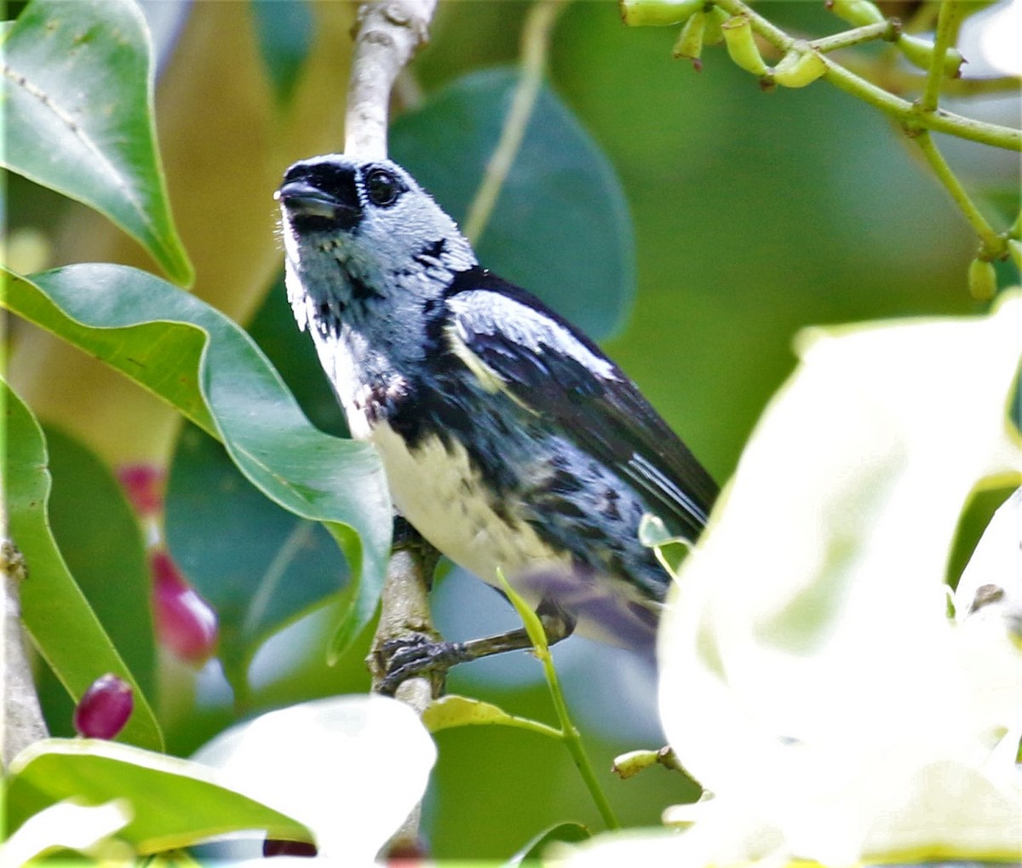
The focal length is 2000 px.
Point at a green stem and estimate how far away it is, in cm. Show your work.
Position in the image: (560, 703)
Opposite edges: (499, 570), (611, 827)
Apparent span = √((611 − 499)² + (827 − 570)²) = 280 px
True span ≈ 4.5 cm
Distance from the camera = focal length × true span / apparent span = 2000 × 4.5 / 280 = 32.1 cm
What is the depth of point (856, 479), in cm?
25.6
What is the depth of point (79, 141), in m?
0.317
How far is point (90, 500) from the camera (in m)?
0.458
